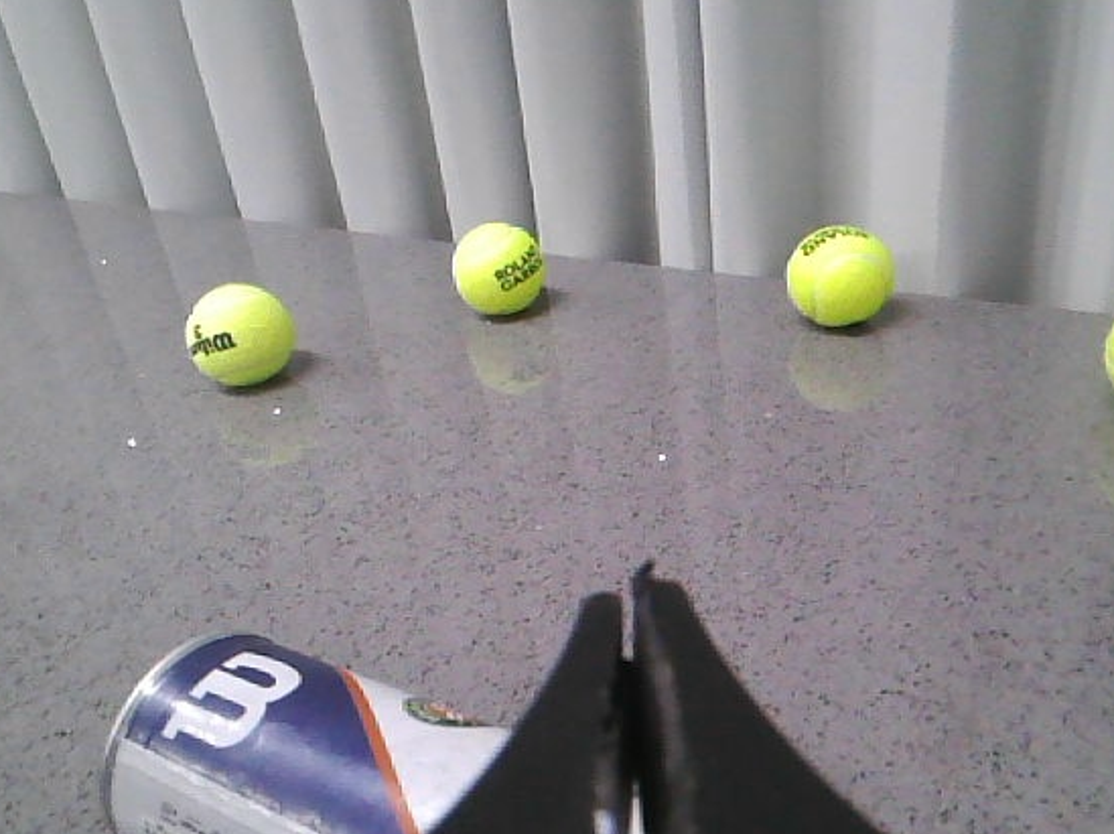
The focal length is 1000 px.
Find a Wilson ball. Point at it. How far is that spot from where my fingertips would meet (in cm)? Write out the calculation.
Where the fingertips would meet: pixel (642, 662), depth: about 11.7 cm
Wilson ball: pixel (841, 264), depth: about 64.4 cm
Ahead = object depth - fingertip depth = 64.4 - 11.7 = 52.7 cm
Right of the fingertips: about 14.1 cm
Down from the fingertips: about -11.2 cm
Distance = sqrt(ahead^2 + right^2 + down^2) = sqrt(52.7^2 + 14.1^2 + (-11.2)^2) = 55.7 cm
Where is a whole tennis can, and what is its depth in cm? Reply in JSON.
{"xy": [272, 772], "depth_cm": 27.7}
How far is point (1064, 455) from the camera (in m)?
0.516
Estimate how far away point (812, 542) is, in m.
0.471
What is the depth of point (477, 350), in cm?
69.9
